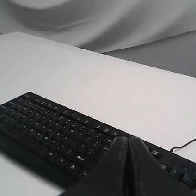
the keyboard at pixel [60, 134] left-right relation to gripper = Left.
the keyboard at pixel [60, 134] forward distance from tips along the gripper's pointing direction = 0.251 m.
